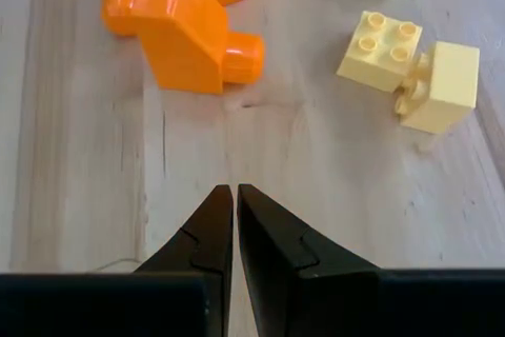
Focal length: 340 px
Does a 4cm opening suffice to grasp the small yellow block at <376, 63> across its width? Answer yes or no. Yes.
